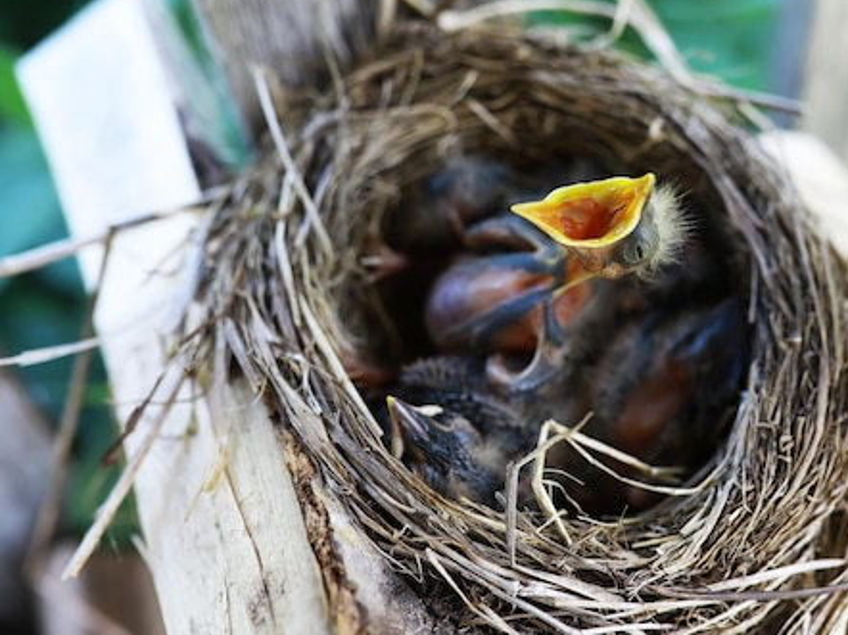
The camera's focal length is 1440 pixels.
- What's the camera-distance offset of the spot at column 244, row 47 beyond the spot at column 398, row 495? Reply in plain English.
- The range offset of the spot at column 244, row 47 beyond the spot at column 398, row 495 is 49 millimeters.
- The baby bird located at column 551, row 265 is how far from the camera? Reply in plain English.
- In camera coordinates, the baby bird located at column 551, row 265 has a depth of 243 millimeters.
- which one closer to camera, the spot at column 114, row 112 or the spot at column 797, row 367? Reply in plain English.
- Between the spot at column 114, row 112 and the spot at column 797, row 367, the lens is nearest to the spot at column 797, row 367.
